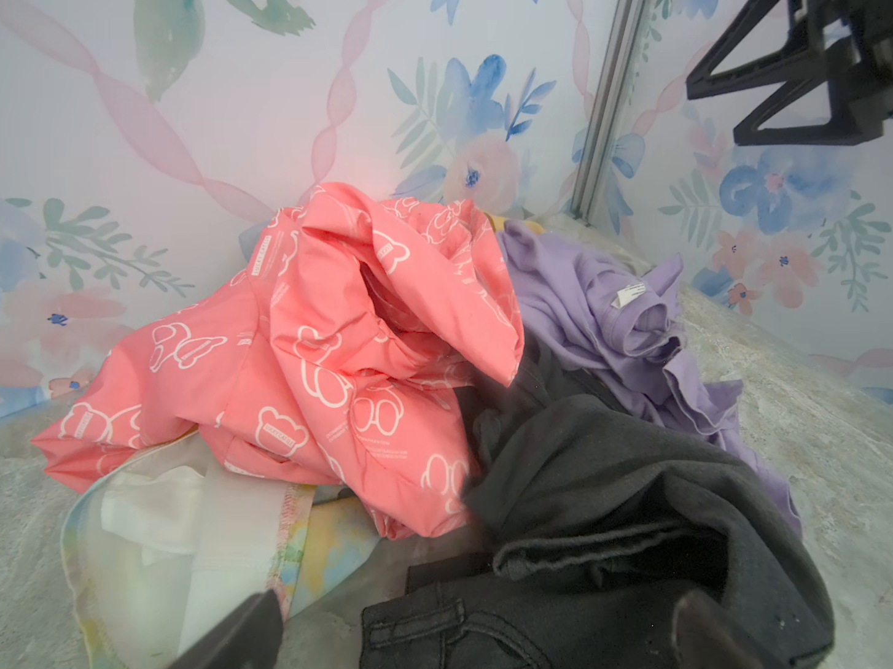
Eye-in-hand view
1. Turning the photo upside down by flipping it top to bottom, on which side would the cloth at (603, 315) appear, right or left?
right
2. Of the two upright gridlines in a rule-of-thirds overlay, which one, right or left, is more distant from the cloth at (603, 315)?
left
